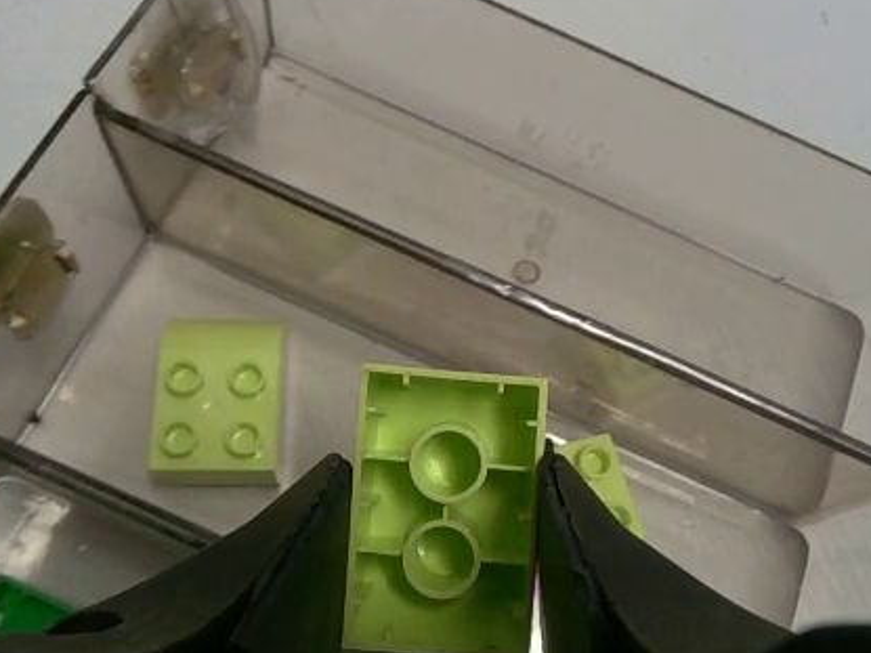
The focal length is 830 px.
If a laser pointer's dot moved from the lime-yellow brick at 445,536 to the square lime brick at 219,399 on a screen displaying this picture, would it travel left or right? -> left
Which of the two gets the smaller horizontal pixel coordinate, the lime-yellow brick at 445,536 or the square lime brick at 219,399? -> the square lime brick
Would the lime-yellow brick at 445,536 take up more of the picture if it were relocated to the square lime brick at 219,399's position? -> no
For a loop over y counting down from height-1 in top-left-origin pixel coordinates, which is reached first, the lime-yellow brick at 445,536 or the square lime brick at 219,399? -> the lime-yellow brick
